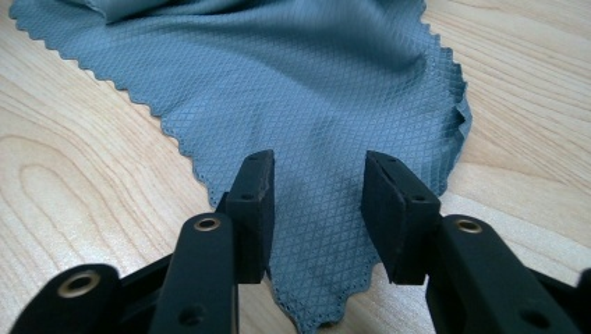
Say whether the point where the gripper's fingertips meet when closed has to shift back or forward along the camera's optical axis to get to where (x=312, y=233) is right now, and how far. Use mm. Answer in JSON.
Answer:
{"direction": "back", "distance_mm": 18}

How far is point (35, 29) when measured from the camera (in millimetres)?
163

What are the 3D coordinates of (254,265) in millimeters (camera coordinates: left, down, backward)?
(10, 24, -73)

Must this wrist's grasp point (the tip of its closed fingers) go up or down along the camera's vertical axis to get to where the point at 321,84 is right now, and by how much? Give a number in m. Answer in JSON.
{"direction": "up", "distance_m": 0.047}

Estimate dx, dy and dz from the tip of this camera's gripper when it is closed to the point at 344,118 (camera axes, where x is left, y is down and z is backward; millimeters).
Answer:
(-11, -28, -9)

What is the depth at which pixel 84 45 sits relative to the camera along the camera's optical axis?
156mm

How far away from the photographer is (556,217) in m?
0.108

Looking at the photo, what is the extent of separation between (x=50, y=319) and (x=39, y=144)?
0.109 metres

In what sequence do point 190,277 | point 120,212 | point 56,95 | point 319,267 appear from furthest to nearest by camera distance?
point 56,95
point 120,212
point 319,267
point 190,277

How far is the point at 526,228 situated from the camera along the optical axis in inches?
4.18

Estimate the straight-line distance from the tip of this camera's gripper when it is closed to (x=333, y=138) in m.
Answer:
0.020

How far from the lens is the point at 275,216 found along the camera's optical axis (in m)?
0.097

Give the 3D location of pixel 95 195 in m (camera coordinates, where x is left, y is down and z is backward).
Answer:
(0.075, 0.010, -0.114)

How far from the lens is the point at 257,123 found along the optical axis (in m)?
0.120

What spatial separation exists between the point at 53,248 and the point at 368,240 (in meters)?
0.107

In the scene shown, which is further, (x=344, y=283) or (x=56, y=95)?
(x=56, y=95)

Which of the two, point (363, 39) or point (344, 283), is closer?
point (344, 283)

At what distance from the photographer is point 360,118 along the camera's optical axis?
0.122m

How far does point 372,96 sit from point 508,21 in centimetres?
9.9

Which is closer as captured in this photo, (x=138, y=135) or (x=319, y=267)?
(x=319, y=267)

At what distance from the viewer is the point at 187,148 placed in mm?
123

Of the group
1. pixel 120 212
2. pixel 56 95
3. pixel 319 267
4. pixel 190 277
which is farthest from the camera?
pixel 56 95

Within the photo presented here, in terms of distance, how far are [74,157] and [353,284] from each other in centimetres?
11.9

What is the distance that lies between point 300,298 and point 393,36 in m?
0.121

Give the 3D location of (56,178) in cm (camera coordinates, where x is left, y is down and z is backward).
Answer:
(9.3, 0.4, -11.7)

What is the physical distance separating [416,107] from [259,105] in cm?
6.5

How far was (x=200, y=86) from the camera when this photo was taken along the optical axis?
5.27 inches
